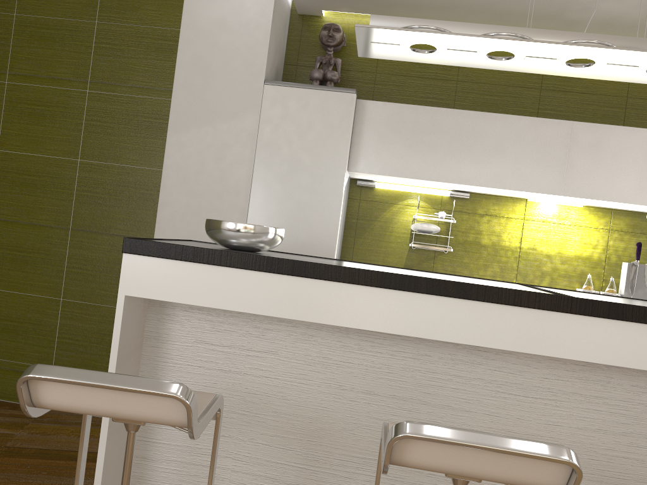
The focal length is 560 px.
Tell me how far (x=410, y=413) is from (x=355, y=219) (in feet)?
5.94

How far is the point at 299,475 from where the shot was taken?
204cm

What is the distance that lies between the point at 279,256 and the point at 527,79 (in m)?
2.31

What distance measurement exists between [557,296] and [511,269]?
6.04ft

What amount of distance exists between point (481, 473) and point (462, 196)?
2.52 meters

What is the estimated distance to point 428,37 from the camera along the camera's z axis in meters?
2.02

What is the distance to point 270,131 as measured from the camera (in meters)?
3.23

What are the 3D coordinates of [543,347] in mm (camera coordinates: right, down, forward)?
(693, 329, 1762)

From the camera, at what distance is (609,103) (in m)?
3.49

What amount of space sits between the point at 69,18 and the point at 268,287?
2502 mm

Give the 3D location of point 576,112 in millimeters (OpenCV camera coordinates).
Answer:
(1583, -816, 3505)

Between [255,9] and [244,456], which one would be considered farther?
[255,9]

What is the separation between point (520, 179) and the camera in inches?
127

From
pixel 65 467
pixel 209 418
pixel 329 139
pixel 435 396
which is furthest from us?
pixel 329 139

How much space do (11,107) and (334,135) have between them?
1.97 m

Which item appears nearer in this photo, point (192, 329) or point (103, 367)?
point (192, 329)

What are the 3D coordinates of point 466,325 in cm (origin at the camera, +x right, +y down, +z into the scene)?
(46, 26, 179)

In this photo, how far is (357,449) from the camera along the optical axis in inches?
79.6

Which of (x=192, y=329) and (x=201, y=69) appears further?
(x=201, y=69)

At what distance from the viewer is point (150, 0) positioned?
10.8 ft

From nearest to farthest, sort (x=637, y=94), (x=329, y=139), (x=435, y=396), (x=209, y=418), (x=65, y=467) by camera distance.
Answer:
(x=209, y=418)
(x=435, y=396)
(x=65, y=467)
(x=329, y=139)
(x=637, y=94)

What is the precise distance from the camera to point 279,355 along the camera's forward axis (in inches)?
80.9

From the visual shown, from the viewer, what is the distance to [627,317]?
5.68ft
